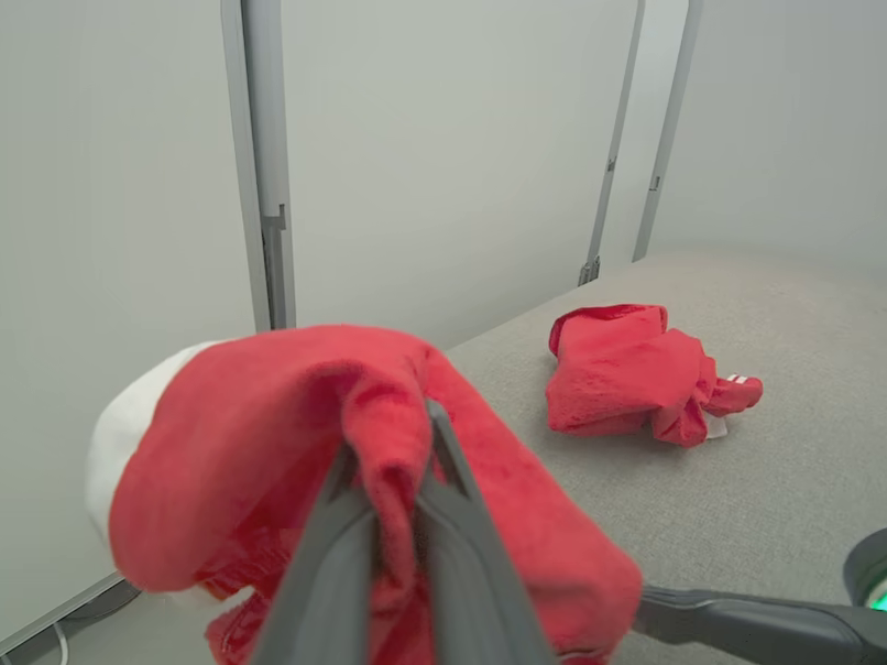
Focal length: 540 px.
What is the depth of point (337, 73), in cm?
70.3
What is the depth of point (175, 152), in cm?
58.8
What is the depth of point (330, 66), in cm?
69.2
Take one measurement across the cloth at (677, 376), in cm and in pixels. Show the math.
Physical size: about 18.5 cm
Edges: (559, 364), (762, 386)
Size in the image = sqrt((762 - 559)^2 + (386 - 364)^2) = 204 px
